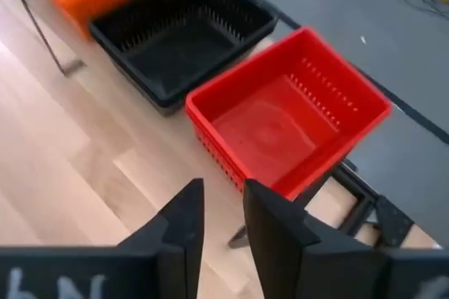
The approach depth from the fingertips to the red basket located at column 285, row 112 is about 20.0 centimetres.
The in-plane displacement between the gripper axis and the black basket located at column 172, row 40 amounts to 4.1 centimetres left and 6.5 centimetres up.
To center on the red basket located at column 285, row 112, the arm must translate right.
